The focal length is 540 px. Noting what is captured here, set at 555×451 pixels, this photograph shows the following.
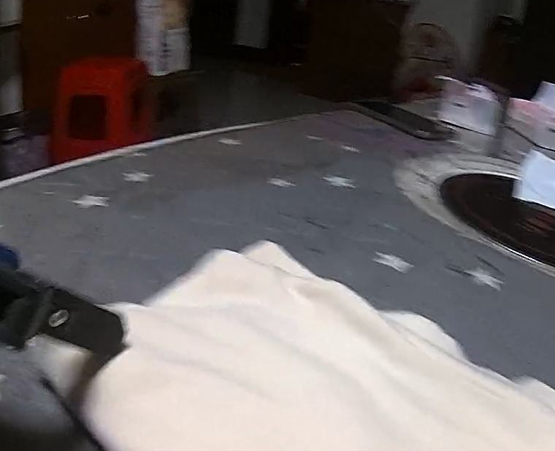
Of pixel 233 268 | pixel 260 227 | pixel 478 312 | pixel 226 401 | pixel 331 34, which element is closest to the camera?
pixel 226 401

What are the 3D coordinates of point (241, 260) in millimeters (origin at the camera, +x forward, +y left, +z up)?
(298, 20, -19)

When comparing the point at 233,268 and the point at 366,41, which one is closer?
the point at 233,268

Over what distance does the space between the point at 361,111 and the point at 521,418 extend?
0.637 m

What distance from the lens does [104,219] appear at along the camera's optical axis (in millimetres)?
387

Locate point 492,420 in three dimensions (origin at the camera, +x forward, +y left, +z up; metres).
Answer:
(0.214, -0.095, -0.083)

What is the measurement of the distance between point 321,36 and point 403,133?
11.542 feet

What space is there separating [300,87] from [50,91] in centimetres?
245.7

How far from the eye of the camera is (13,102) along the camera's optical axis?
6.177 feet

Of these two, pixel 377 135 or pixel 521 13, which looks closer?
pixel 377 135

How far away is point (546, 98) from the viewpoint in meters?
0.849

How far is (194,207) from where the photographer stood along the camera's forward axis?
42.0cm

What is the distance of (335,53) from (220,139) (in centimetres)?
359.8

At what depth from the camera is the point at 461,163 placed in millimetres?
643

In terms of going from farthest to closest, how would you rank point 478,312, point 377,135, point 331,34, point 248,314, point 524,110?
point 331,34, point 524,110, point 377,135, point 478,312, point 248,314

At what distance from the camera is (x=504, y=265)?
396mm

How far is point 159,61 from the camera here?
2.234 meters

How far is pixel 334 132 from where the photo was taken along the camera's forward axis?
0.668m

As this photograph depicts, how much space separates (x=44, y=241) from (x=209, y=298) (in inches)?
6.01

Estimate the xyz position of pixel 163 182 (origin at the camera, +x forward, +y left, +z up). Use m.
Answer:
(0.460, 0.097, 0.038)

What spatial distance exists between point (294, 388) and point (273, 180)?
29.6cm

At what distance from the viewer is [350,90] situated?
4057 mm

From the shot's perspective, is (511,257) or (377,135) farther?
(377,135)
